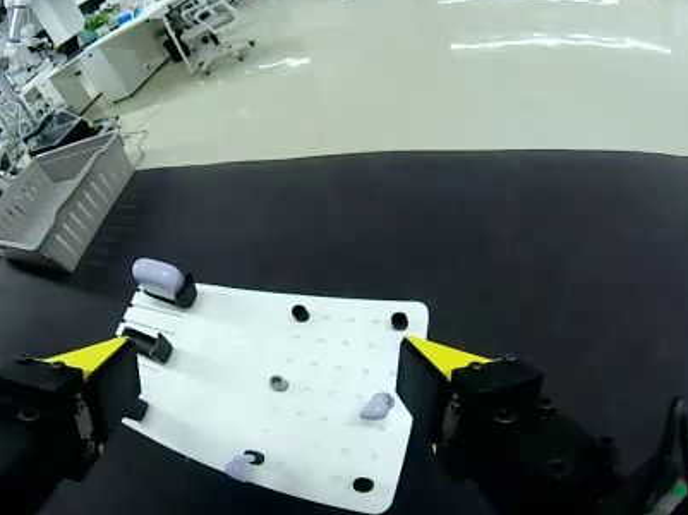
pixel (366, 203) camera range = 14.1 inches
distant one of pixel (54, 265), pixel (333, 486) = pixel (54, 265)
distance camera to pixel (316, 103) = 76.2 inches
